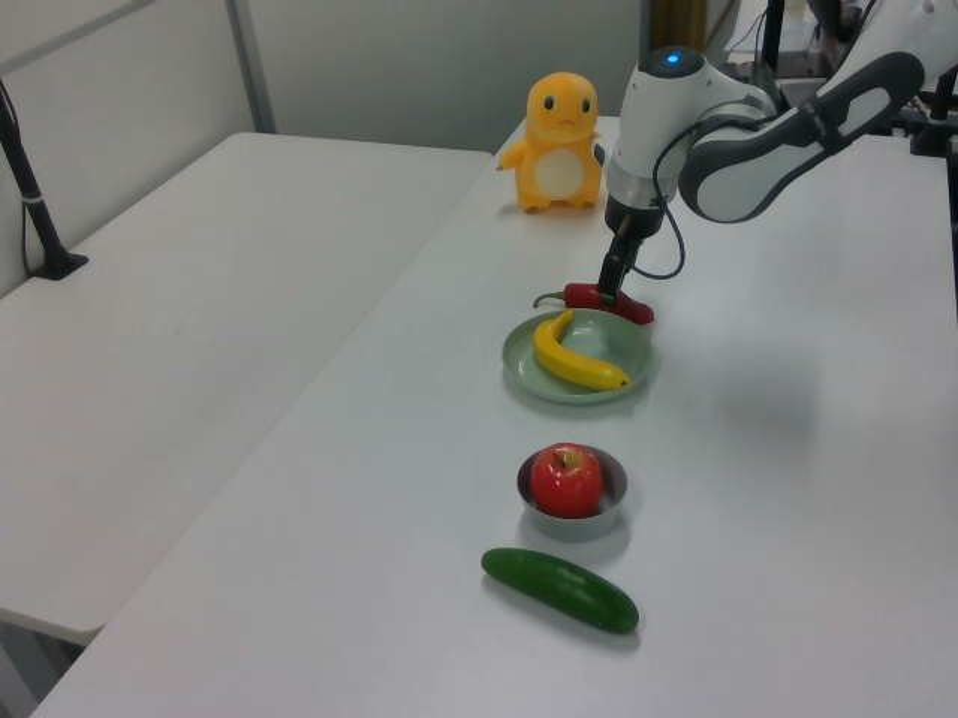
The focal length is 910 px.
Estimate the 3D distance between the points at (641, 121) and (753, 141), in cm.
13.9
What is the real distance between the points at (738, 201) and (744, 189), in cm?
1.5
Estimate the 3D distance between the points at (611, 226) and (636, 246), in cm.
4.8
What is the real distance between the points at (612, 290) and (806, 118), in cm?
34.7
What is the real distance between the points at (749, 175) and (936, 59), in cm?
20.0
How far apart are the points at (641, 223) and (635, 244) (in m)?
0.052
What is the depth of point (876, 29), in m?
0.887
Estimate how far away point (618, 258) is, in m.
1.156
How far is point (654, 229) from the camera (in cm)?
115.9
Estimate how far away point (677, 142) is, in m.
1.046
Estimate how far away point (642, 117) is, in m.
1.027
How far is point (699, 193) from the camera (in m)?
0.982
